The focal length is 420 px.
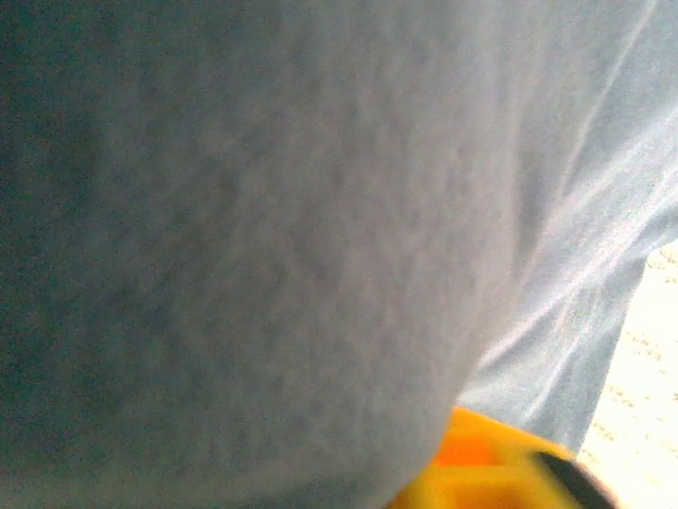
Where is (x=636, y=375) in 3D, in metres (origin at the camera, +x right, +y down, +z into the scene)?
(0.293, 0.121, 0.412)

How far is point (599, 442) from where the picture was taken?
1.836 feet

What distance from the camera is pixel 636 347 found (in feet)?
1.256

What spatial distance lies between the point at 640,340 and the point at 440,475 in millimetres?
408

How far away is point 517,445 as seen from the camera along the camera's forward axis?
0.065 metres

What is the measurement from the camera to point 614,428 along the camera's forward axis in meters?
0.508

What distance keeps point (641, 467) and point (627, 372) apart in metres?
0.208

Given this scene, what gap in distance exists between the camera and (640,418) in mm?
455

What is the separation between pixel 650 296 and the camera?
330mm

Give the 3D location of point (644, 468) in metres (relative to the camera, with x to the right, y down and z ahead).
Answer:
(0.381, 0.270, 0.521)

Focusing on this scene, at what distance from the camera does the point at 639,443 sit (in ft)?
1.612

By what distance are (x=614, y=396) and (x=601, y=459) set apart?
0.649 ft

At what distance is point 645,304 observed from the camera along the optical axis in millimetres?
340

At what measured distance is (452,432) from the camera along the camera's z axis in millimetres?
67

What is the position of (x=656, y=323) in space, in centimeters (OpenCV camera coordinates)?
(26.2, 5.8, 34.5)
